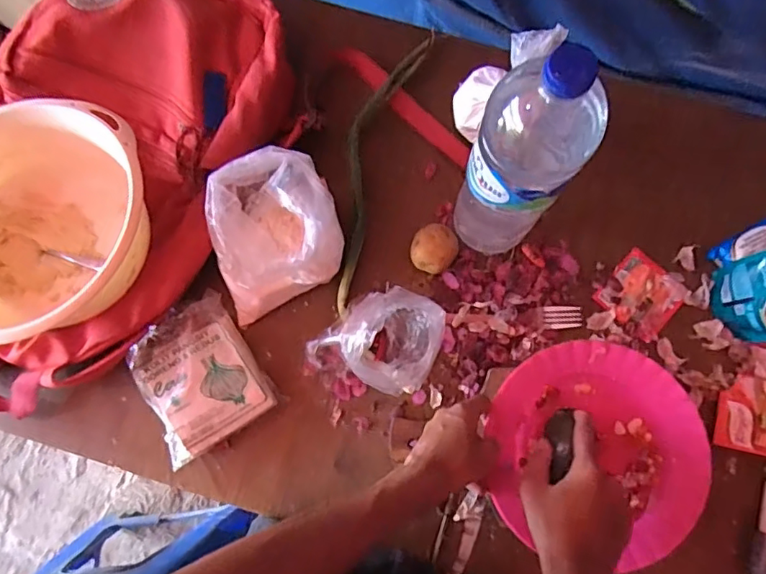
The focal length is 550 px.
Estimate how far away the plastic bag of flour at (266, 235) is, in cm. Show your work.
Opposite edges: (248, 154), (299, 295)
Real size ≈ 15.4 cm
Apparent size = √((299 - 248)² + (295 - 154)²) = 150 px
Depth = focal length × real size / apparent size = 550 × 15.4 / 150 = 56.5 cm
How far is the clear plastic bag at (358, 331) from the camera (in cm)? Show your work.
Opposite edges: (308, 342), (421, 386)
Real size ≈ 12.4 cm
Apparent size = √((421 - 308)² + (386 - 342)²) = 121 px
Depth = focal length × real size / apparent size = 550 × 12.4 / 121 = 56.4 cm
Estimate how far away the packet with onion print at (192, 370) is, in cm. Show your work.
Opposite edges: (160, 322), (225, 439)
Real size ≈ 14.1 cm
Apparent size = √((225 - 160)² + (439 - 322)²) = 134 px
Depth = focal length × real size / apparent size = 550 × 14.1 / 134 = 57.9 cm
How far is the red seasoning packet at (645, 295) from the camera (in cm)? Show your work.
Opposite edges: (613, 270), (672, 317)
Real size ≈ 8.5 cm
Apparent size = √((672 - 613)² + (317 - 270)²) = 75 px
Depth = focal length × real size / apparent size = 550 × 8.5 / 75 = 62.3 cm
